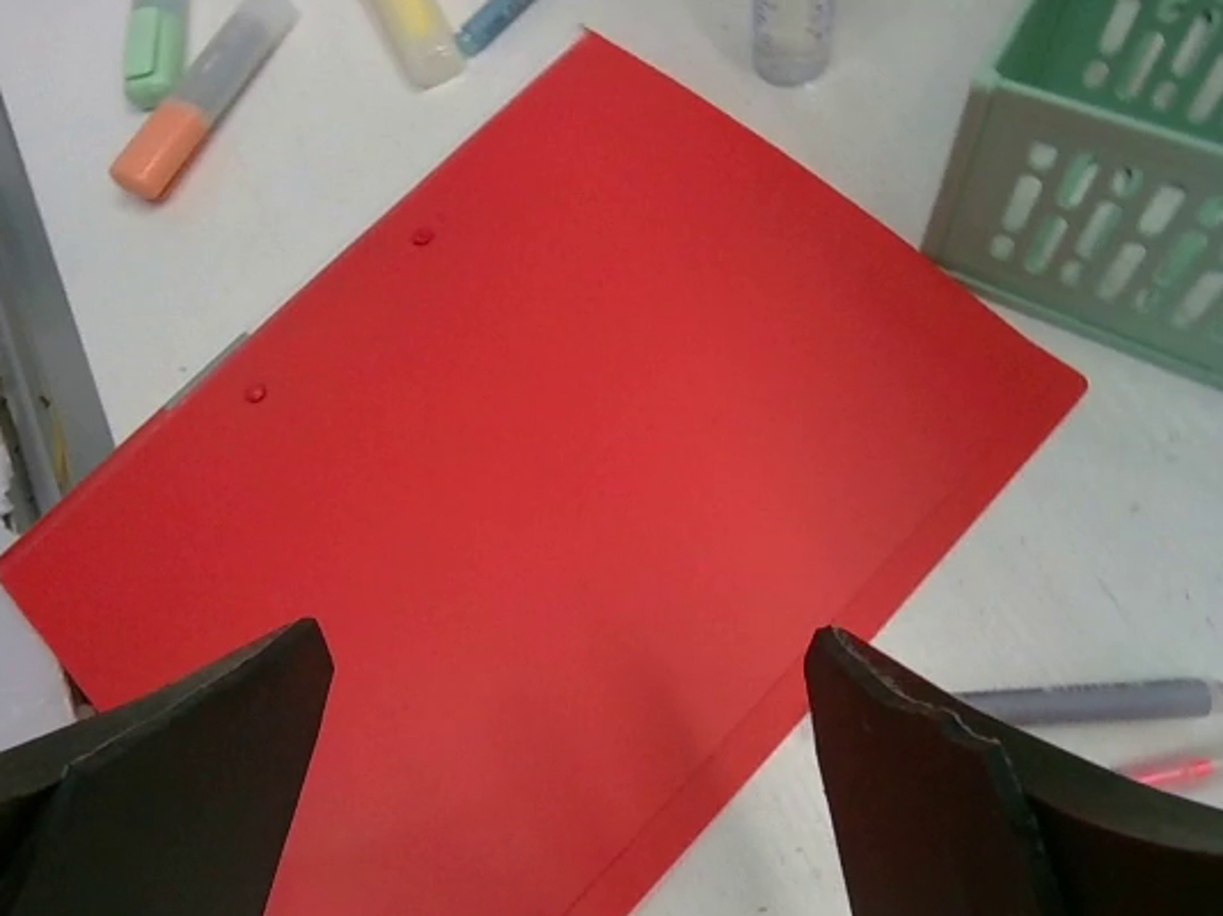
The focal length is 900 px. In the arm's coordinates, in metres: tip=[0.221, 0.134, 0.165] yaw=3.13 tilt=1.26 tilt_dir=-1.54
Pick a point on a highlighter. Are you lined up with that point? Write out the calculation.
Highlighter: pixel (140, 44)
Where the gripper would land if lowered straight down: (633, 764)
Gap right in the picture: about -0.223 m
Gap up in the picture: about 0.319 m
Picture right, in the arm's axes = (cos(yaw), sin(yaw)) = (cos(3.13), sin(3.13)) = (-1.000, 0.012)
Picture up, in the arm's axes = (-sin(yaw), cos(yaw)) = (-0.012, -1.000)
Move = gap right * picture right + gap up * picture up = -0.223 * (-1.000, 0.012) + 0.319 * (-0.012, -1.000) = (0.219, -0.322) m
Goal = tip + move = (0.221, 0.134) + (0.219, -0.322) = (0.440, -0.188) m
Distance to move = sqrt(0.219^2 + (-0.322)^2) = 0.389 m
Lined up (within 0.02 m)? 0.389 >= 0.02, so no
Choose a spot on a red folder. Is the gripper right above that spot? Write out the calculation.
Red folder: pixel (626, 415)
Where the gripper would land if lowered straight down: (633, 764)
Gap right in the picture: about -0.001 m
Gap up in the picture: about 0.119 m
Picture right, in the arm's axes = (cos(yaw), sin(yaw)) = (cos(3.13), sin(3.13)) = (-1.000, 0.012)
Picture up, in the arm's axes = (-sin(yaw), cos(yaw)) = (-0.012, -1.000)
Move = gap right * picture right + gap up * picture up = -0.001 * (-1.000, 0.012) + 0.119 * (-0.012, -1.000) = (0.000, -0.119) m
Goal = tip + move = (0.221, 0.134) + (0.000, -0.119) = (0.221, 0.015) m
Distance to move = sqrt(0.000^2 + (-0.119)^2) = 0.119 m
Lined up (within 0.02 m)? 0.119 >= 0.02, so no
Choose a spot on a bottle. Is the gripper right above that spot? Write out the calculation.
Bottle: pixel (802, 42)
Where the gripper would land if lowered straight down: (633, 764)
Gap right in the picture: about 0.069 m
Gap up in the picture: about 0.270 m
Picture right, in the arm's axes = (cos(yaw), sin(yaw)) = (cos(3.13), sin(3.13)) = (-1.000, 0.012)
Picture up, in the arm's axes = (-sin(yaw), cos(yaw)) = (-0.012, -1.000)
Move = gap right * picture right + gap up * picture up = 0.069 * (-1.000, 0.012) + 0.270 * (-0.012, -1.000) = (-0.072, -0.269) m
Goal = tip + move = (0.221, 0.134) + (-0.072, -0.269) = (0.149, -0.135) m
Distance to move = sqrt((-0.072)^2 + (-0.269)^2) = 0.278 m
Lined up (within 0.02 m)? 0.278 >= 0.02, so no
